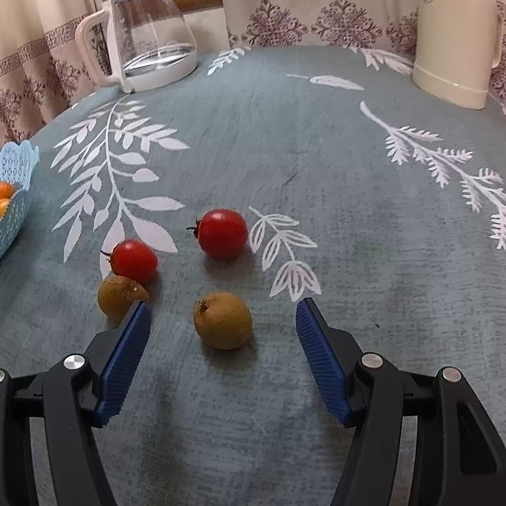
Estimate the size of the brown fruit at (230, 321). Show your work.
Actual span ≈ 2.7 cm
Edges: (192, 321), (252, 321)
Span in the image = 252 - 192 = 60 px
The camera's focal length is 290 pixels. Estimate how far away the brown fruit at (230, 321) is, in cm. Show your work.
Distance from the camera = focal length · actual span / span in the image = 290 · 2.7 / 60 = 13.1 cm
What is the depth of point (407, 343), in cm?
11.3
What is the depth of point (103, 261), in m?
0.186
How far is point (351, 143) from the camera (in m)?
0.228
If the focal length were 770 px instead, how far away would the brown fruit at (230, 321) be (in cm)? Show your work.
Distance from the camera = focal length · actual span / span in the image = 770 · 2.7 / 60 = 34.6 cm
